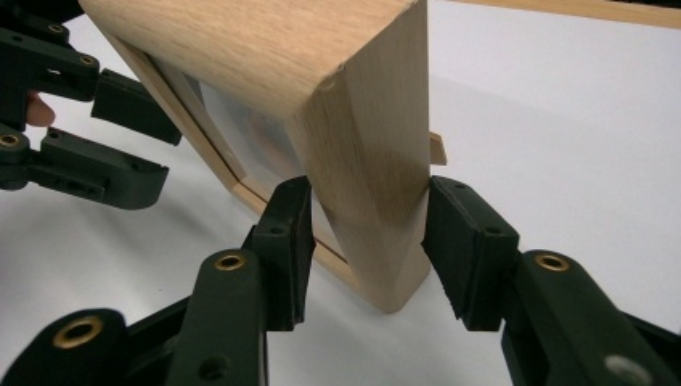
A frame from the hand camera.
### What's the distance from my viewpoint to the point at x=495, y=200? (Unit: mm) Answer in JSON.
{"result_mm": 178}

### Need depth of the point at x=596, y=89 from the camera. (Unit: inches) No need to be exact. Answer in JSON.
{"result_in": 9}

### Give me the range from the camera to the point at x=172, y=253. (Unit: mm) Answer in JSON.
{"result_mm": 185}

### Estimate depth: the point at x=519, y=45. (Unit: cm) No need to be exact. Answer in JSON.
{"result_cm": 27}

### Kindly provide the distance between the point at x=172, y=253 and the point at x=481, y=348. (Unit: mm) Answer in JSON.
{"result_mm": 155}

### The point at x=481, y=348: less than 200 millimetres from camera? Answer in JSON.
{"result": true}

